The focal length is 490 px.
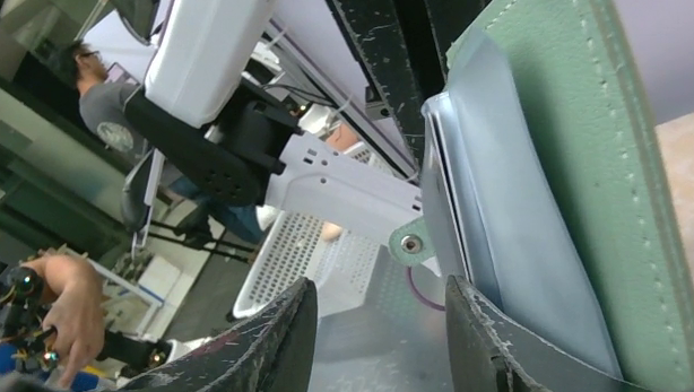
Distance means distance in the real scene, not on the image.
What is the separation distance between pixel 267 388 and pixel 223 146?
0.341m

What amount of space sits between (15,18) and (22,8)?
12.2 centimetres

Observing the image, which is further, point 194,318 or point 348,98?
point 194,318

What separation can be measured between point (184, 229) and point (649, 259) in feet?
10.532

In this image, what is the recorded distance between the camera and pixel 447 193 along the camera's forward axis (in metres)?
0.135

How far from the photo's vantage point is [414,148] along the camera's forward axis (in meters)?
0.198

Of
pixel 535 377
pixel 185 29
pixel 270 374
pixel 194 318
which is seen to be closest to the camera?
pixel 535 377

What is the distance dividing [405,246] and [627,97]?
16.0 cm

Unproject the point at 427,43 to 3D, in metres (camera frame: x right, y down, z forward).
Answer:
(0.031, -0.057, 0.184)

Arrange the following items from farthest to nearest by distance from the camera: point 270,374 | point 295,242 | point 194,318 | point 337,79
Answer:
point 194,318, point 295,242, point 337,79, point 270,374

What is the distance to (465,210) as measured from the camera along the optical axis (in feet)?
0.419

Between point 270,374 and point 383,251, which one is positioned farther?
point 383,251

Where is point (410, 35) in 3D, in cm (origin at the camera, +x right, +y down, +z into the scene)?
(2.4, -6.0, 18.3)

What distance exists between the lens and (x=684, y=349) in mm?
84

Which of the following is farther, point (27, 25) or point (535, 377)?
point (27, 25)

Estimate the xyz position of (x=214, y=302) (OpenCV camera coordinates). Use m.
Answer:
(-0.967, 0.785, 3.670)

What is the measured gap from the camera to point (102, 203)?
4.992 meters

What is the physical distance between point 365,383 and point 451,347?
0.563m

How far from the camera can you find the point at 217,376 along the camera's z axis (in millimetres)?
75

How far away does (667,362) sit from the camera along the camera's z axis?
8.7cm

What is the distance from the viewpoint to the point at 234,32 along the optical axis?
1.100 feet

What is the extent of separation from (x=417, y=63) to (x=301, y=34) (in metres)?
0.571

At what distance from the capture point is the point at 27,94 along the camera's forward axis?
4.639m
